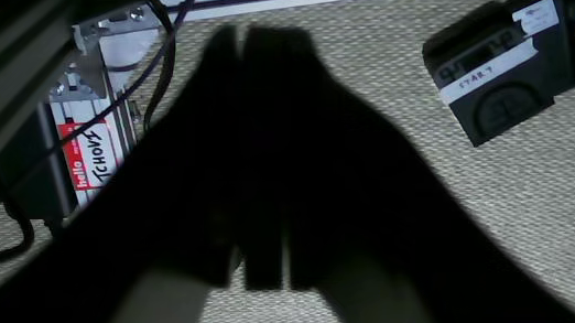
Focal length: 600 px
**Question:** For this image, determine the depth of the spot at pixel (36, 129). Report lengths in inches. Return JSON.
**Answer:** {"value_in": 21.9}

**Question:** Give the depth of the spot at pixel (458, 20) relative to the camera. Report lengths in inches. Return JSON.
**Answer:** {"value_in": 24.6}

**Question:** So is the spot at pixel (274, 1) further from the camera than 50 inches, would you say? Return JSON.
**Answer:** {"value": false}

**Question:** Camera-to-spot at pixel (63, 42) range (inches)? Return JSON.
**Answer:** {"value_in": 18.9}

**Question:** What is the depth value of the spot at pixel (73, 159) (inches)? Return JSON.
**Answer:** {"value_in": 23.2}

**Question:** Work out how far the spot at pixel (96, 83) is from the spot at pixel (65, 203). Report lengths in inches. Return JSON.
**Answer:** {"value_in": 4.9}

